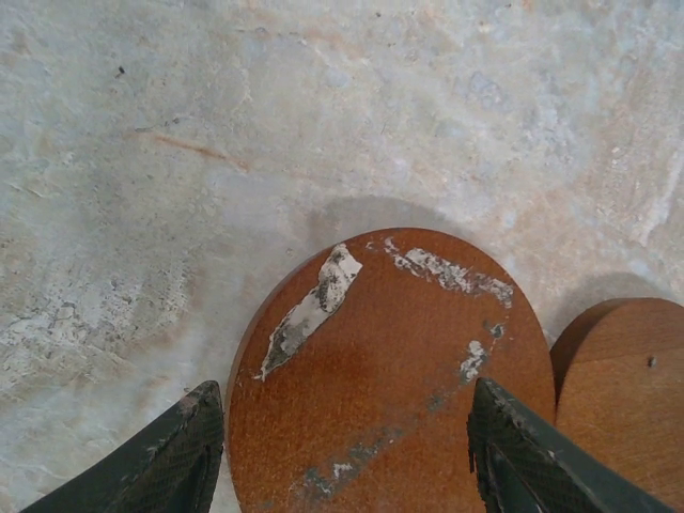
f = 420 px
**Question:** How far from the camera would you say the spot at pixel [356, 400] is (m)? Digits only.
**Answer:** 0.116

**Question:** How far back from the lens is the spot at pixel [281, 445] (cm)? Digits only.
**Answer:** 10.8

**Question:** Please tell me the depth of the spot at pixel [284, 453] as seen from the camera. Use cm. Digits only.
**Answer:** 10.8

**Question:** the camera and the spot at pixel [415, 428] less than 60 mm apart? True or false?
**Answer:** false

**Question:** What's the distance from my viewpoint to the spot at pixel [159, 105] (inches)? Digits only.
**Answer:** 4.6

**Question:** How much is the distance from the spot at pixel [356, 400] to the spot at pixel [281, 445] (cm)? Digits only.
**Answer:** 2.3

